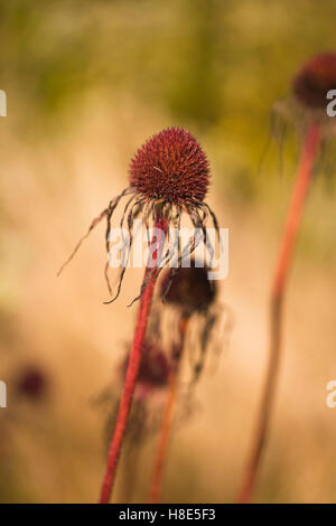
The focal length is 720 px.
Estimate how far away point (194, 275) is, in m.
0.326
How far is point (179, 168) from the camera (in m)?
0.251
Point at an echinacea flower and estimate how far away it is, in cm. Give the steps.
Location: (162, 193)
Edges: (111, 300), (192, 137)
Size in the image = √((192 − 111)² + (300 − 137)²) = 182 px
Physical size ≈ 6.5 cm
Distance = focal length × physical size / size in the image = 720 × 6.5 / 182 = 25.7 cm
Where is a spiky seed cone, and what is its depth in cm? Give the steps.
Location: (170, 168)
Edges: (132, 160), (208, 175)
Size in the image = √((208 − 132)² + (175 − 160)²) = 77 px
Physical size ≈ 2.8 cm
Distance = focal length × physical size / size in the image = 720 × 2.8 / 77 = 26.2 cm
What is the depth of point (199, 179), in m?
0.255
